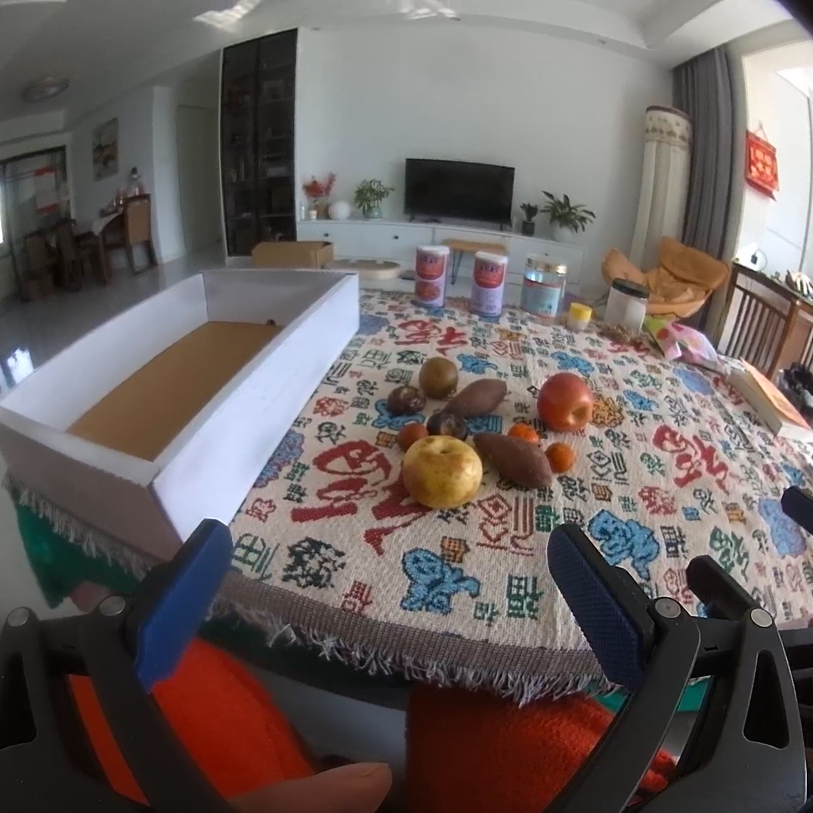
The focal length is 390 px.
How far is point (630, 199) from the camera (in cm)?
231.1
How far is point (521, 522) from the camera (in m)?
0.310
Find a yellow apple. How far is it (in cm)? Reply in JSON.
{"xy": [442, 469], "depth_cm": 29.8}
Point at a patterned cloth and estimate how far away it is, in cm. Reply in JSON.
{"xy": [373, 577], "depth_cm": 26.7}
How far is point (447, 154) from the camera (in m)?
2.569
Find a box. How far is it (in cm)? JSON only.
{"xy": [306, 252], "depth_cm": 281.2}
